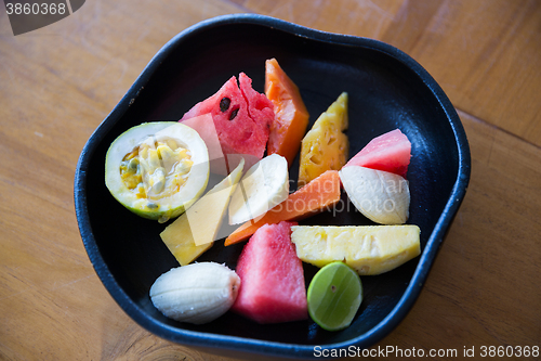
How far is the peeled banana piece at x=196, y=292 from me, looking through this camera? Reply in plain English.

That's 0.294 m.

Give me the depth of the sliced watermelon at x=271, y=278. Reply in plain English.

The camera is 0.302 m from the sliced watermelon at x=271, y=278.

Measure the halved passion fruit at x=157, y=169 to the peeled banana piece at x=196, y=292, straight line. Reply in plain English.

Roughly 0.083 m in a straight line.

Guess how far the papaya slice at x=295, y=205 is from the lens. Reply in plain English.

It's roughly 0.333 m from the lens.

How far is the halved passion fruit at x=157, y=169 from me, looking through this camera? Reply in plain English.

Roughly 0.320 m.

